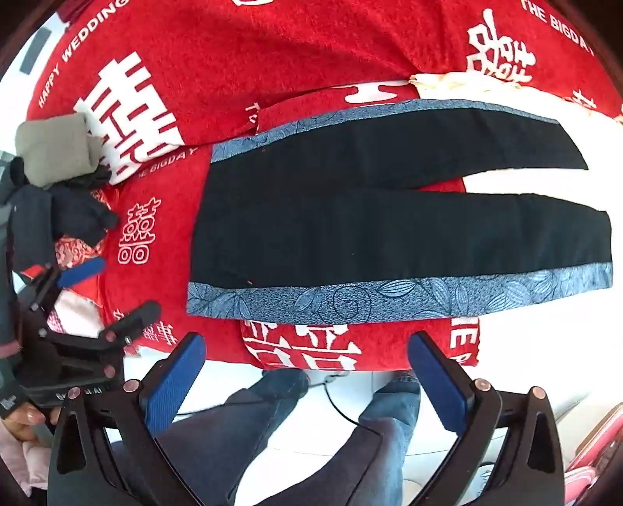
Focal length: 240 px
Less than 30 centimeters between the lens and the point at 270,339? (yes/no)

No.

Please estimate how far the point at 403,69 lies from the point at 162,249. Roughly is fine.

63 centimeters.

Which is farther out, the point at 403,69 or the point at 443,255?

The point at 403,69.

